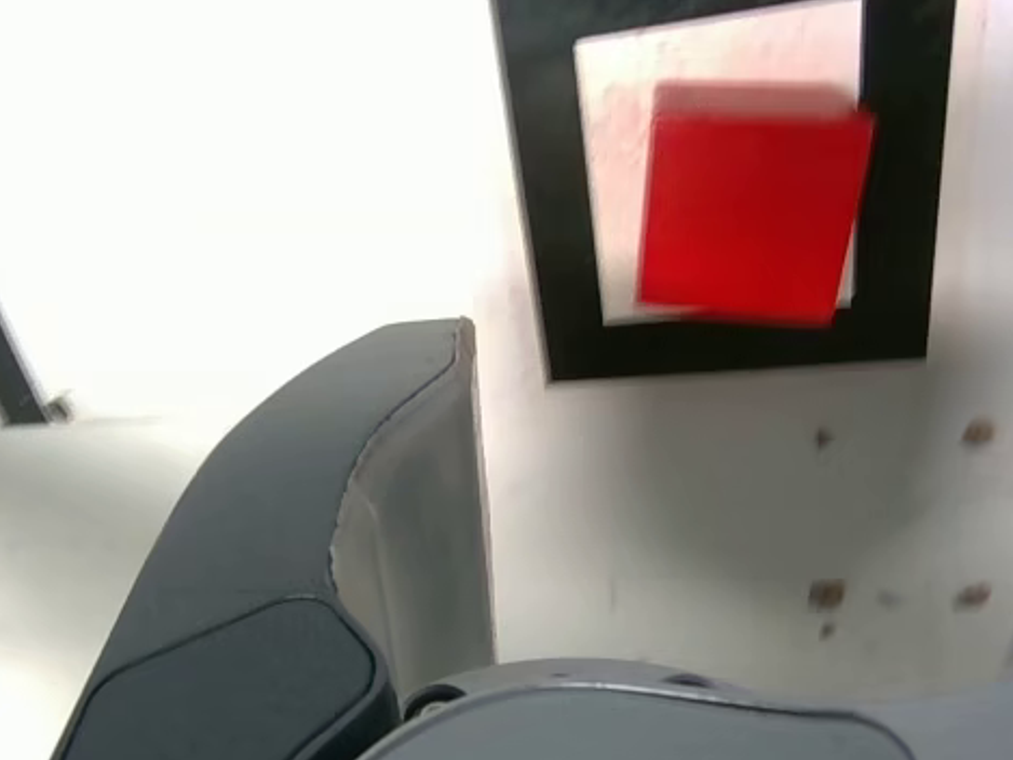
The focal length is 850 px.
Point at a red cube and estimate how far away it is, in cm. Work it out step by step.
Location: (759, 167)
Edge pixels: (646, 192), (859, 211)
Size in the image = √((859 - 646)² + (211 - 192)²) = 214 px
Actual size ≈ 4.0 cm
Depth = focal length × actual size / size in the image = 850 × 4.0 / 214 = 15.9 cm
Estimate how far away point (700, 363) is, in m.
0.23
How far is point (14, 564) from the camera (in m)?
0.32
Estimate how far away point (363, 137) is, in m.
0.21
